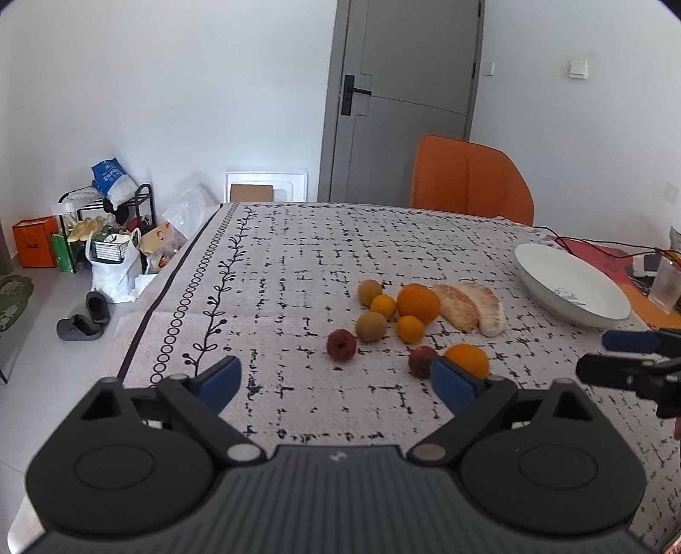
Query: Swinging the camera left or right would put the white bowl at pixel (x=568, y=285) farther from the centre of view. Which is it?
Result: Left
Query: If each half of the frame held a separate inventory, which half's inventory, right or left, would contain the white bowl at pixel (x=568, y=285)?
Result: Right
